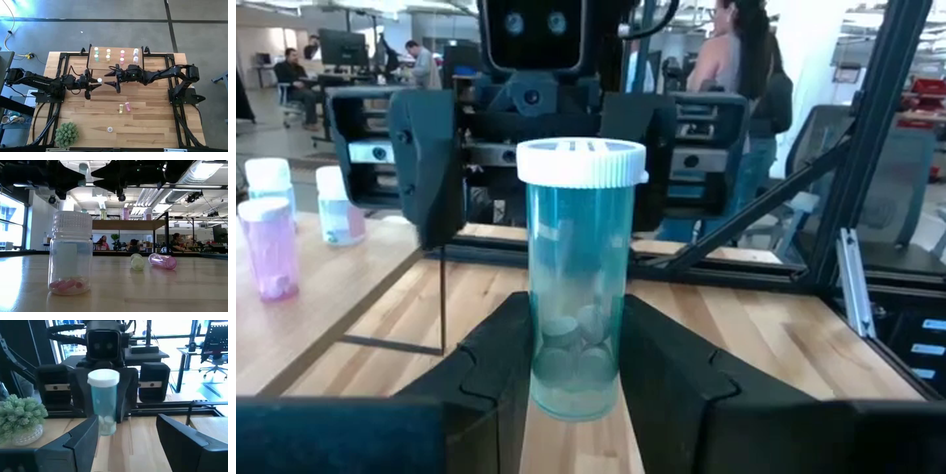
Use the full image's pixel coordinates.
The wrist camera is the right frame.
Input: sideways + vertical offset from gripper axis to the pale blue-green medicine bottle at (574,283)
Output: left: 3 mm, then up: 16 mm
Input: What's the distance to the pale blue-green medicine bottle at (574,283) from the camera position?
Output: ~90 mm
